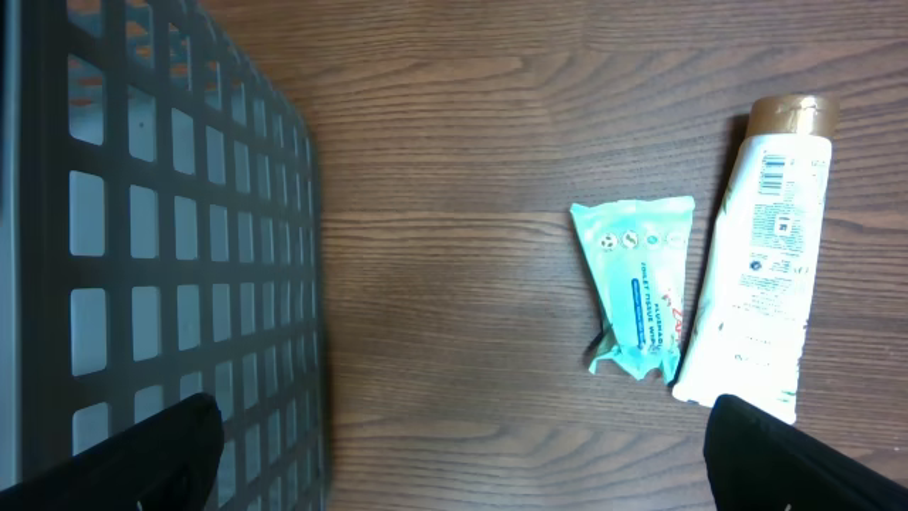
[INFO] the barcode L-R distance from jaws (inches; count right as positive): 8
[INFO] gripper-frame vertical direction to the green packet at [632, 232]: down
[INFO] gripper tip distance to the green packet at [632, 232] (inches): 10
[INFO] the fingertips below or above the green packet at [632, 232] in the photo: below
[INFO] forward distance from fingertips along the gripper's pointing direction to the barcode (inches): 9
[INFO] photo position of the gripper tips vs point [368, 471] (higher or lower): higher
